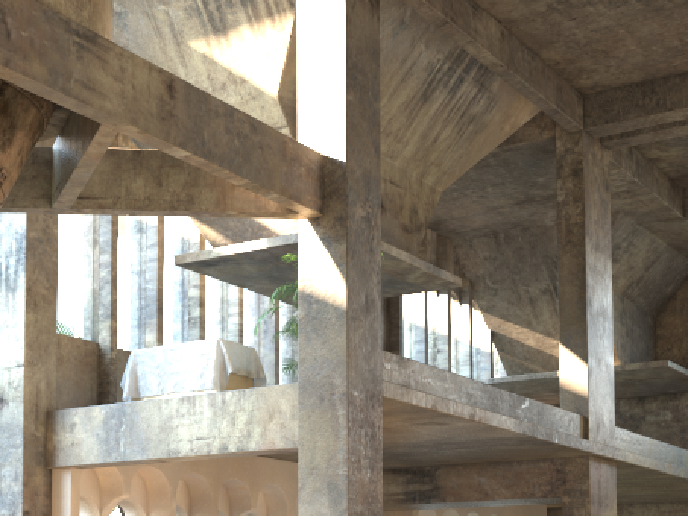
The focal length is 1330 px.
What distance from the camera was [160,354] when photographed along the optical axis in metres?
16.4

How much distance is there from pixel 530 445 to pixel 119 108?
9.12 metres

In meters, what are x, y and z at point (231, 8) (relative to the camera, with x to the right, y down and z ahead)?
(-1.36, -2.93, 16.72)

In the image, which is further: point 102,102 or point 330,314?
point 330,314

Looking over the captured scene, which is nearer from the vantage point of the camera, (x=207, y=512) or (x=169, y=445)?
(x=169, y=445)

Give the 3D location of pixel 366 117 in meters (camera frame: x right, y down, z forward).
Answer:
(0.23, -1.47, 14.82)

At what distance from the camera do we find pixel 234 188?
560 inches

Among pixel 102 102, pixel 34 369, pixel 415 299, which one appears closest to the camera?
pixel 102 102

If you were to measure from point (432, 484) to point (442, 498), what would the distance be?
0.97ft

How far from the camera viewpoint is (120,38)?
17.5m

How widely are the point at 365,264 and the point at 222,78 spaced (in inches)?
157

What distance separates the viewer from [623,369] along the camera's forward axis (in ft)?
85.4

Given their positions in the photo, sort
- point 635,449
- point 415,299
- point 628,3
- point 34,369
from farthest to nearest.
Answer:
point 415,299, point 635,449, point 628,3, point 34,369

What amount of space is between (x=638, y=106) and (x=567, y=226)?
1.98 meters

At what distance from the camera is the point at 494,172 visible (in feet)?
75.3

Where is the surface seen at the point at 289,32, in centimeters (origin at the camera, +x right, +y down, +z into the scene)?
(-66, -261, 1653)

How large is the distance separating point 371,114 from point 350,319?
7.77 ft

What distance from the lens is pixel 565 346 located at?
67.1 ft

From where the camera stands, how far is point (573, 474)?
65.3 feet

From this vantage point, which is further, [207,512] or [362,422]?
[207,512]

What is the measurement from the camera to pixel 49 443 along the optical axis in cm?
1621

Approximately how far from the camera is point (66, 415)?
636 inches

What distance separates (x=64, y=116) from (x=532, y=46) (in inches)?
328
